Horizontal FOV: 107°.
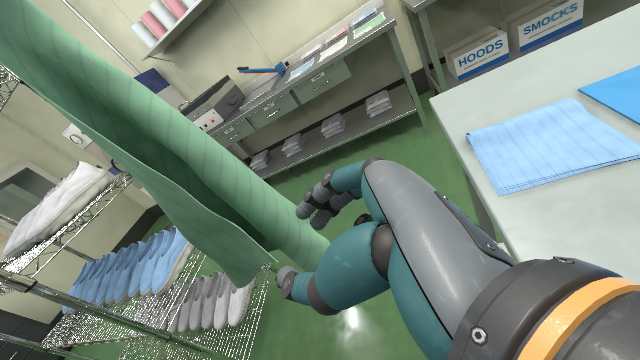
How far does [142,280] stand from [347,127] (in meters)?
1.813

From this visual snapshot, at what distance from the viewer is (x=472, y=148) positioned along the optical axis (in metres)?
0.418

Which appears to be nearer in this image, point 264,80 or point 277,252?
point 277,252

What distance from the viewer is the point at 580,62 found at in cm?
42.2

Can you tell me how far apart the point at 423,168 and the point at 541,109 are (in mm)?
1297

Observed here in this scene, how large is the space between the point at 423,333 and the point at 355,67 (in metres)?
2.421

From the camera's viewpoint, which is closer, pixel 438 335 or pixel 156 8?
pixel 438 335

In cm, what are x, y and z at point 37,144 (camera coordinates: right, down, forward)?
(-375.7, -47.2, 318.1)

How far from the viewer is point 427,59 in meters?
2.107

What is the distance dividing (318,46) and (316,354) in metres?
2.082

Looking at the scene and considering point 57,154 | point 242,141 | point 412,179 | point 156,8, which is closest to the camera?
point 412,179

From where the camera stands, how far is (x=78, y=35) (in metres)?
2.287

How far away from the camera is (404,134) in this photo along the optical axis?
2009mm

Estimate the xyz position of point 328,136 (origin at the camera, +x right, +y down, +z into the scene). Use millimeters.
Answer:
(80, -407, 2238)

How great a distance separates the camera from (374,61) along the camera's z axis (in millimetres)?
2163

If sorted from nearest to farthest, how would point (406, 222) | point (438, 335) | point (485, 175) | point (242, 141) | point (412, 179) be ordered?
point (438, 335), point (406, 222), point (412, 179), point (485, 175), point (242, 141)

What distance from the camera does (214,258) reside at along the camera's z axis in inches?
8.94

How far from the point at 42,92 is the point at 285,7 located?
89.06 inches

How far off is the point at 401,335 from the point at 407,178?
3.858 feet

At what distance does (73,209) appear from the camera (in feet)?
2.485

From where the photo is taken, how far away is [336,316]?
1.241m

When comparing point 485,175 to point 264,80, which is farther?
point 264,80

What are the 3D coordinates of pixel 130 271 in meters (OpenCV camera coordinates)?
(-0.860, 0.415, 1.085)
